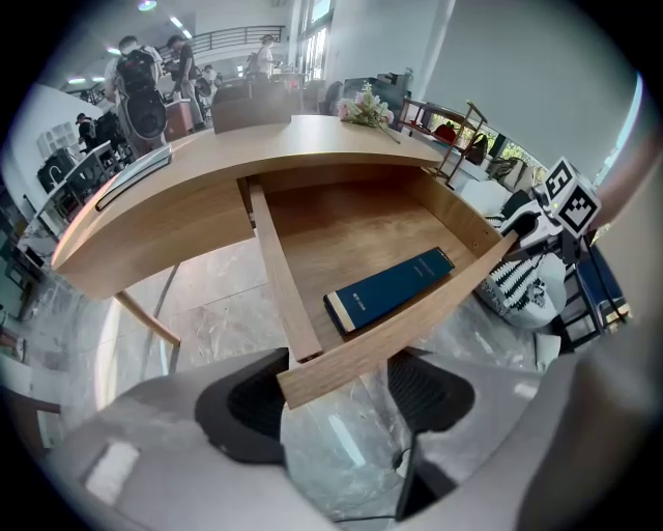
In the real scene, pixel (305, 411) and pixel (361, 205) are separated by 50.1 centimeters, point to point.
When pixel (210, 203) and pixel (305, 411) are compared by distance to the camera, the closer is pixel (210, 203).
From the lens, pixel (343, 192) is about 22.1 centimeters away.
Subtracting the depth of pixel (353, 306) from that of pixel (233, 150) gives 3.2 centimeters.
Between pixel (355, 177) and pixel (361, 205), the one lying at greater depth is pixel (355, 177).
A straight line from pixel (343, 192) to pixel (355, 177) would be 11.3 centimeters long.
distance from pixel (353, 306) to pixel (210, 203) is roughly 21.7 centimeters
